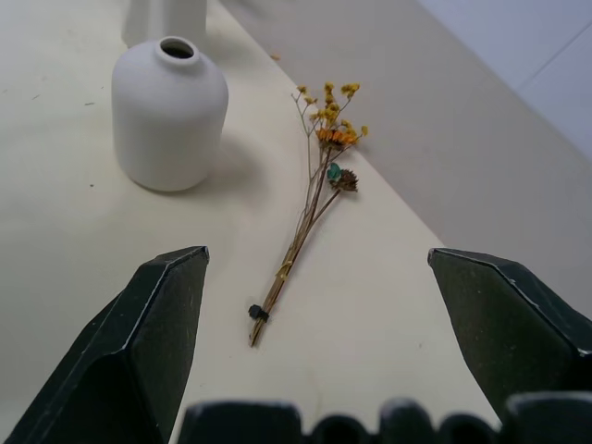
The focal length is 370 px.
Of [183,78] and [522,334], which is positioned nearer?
[522,334]

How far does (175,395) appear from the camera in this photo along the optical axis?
75 mm

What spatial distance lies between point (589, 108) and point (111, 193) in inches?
25.83

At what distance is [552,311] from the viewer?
6.4 cm

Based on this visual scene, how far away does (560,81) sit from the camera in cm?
54.9

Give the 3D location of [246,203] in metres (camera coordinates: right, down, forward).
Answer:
(-0.038, -0.015, 0.311)

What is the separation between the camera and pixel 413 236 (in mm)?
375

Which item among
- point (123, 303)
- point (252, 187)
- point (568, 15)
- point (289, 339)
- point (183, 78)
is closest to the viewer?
point (123, 303)

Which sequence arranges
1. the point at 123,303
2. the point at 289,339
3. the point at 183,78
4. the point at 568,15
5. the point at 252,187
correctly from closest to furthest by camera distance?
the point at 123,303, the point at 183,78, the point at 289,339, the point at 252,187, the point at 568,15

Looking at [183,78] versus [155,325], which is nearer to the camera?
[155,325]

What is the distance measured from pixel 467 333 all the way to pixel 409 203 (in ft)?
1.085

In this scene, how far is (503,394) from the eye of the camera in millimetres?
73

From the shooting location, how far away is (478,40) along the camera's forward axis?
592 millimetres

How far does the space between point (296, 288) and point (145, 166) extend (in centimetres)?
14.3

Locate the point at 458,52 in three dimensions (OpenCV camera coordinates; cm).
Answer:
(30.7, -31.2, 66.4)

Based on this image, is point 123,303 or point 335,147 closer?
point 123,303

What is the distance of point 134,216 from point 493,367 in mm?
249

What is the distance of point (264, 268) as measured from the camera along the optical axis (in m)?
0.286

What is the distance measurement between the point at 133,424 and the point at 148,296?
0.85 inches

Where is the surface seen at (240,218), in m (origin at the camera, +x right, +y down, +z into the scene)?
(-0.042, -0.002, 0.301)

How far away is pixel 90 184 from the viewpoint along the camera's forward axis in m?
0.265

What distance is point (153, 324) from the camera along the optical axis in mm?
65
